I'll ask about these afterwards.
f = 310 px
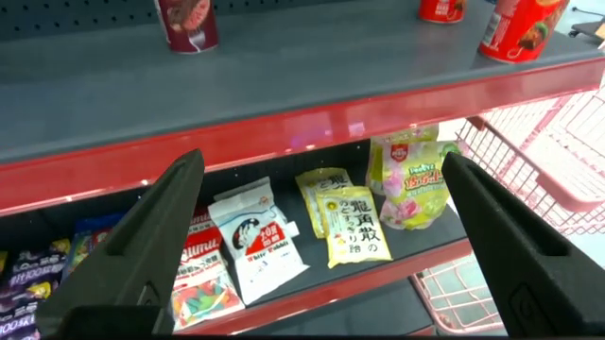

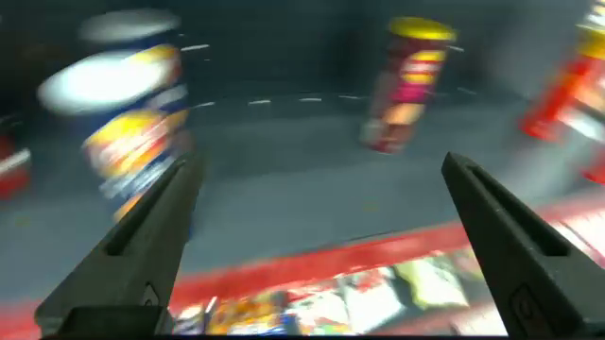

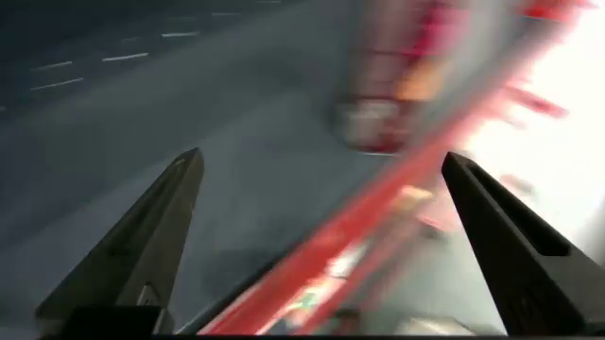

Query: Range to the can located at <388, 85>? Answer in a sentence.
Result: The distance from the camera to the can located at <388, 85> comes out to 23.8 centimetres.
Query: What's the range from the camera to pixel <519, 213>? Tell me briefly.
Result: Pixel <519, 213> is at a depth of 9.1 centimetres.
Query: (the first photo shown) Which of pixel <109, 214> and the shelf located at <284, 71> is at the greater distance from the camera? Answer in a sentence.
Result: As for pixel <109, 214> and the shelf located at <284, 71>, the farther away is pixel <109, 214>.
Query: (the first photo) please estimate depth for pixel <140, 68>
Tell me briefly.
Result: Pixel <140, 68> has a depth from the camera of 36.6 centimetres.
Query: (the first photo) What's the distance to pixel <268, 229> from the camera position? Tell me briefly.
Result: In camera coordinates, pixel <268, 229> has a depth of 63.4 centimetres.
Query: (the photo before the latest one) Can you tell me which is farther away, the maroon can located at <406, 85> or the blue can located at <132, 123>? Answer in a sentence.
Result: Between the maroon can located at <406, 85> and the blue can located at <132, 123>, the more distant from the lens is the maroon can.
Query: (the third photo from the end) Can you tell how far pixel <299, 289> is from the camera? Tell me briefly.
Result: The depth at pixel <299, 289> is 59.6 centimetres.
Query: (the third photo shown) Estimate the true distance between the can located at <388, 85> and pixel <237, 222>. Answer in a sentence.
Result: Pixel <237, 222> lies at a distance from the can located at <388, 85> of about 16.0 centimetres.
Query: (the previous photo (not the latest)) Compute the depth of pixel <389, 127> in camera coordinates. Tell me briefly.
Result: The camera sees pixel <389, 127> at a depth of 50.1 centimetres.
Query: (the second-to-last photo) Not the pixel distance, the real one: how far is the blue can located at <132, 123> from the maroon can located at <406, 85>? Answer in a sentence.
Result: The direct distance between the blue can located at <132, 123> and the maroon can located at <406, 85> works out to 37.1 centimetres.
